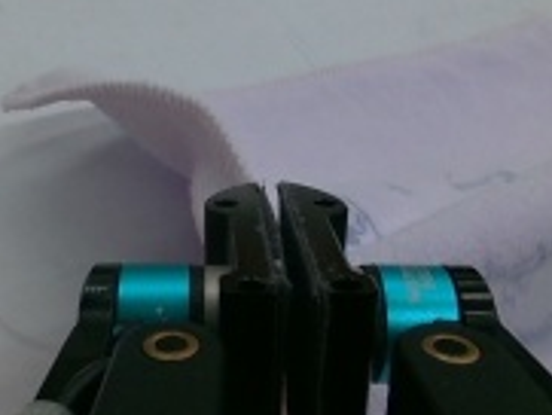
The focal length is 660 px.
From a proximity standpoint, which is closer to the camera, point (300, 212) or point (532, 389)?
point (532, 389)

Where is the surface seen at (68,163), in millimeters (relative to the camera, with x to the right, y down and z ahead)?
(-64, -14, 197)

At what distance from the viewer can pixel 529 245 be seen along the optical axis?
18.4 cm

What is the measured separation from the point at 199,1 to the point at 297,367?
8.27 inches

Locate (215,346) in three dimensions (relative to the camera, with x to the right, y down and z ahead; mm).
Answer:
(-7, 15, 71)

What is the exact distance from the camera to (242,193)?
0.108 m

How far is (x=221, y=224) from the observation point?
98 mm

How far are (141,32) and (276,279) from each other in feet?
0.605

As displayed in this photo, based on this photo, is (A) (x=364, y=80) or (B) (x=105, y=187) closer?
(B) (x=105, y=187)

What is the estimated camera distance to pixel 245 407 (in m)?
0.082

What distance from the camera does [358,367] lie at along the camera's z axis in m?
0.081

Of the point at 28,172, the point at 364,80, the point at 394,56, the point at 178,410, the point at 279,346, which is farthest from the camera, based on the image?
the point at 394,56

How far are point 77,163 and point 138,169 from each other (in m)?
0.019

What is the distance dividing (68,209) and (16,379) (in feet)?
0.176

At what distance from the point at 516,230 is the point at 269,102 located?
0.084 meters

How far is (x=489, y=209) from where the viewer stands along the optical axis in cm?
17.7

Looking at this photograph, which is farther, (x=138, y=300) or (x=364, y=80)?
(x=364, y=80)

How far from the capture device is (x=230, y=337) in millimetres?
81

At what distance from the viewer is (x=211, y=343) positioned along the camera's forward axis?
71 mm

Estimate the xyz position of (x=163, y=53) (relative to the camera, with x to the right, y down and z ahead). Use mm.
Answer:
(-42, -57, 241)

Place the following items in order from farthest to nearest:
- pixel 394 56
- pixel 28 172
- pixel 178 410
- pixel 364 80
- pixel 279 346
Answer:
pixel 394 56 > pixel 364 80 > pixel 28 172 > pixel 279 346 > pixel 178 410

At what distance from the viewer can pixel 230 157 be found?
137mm
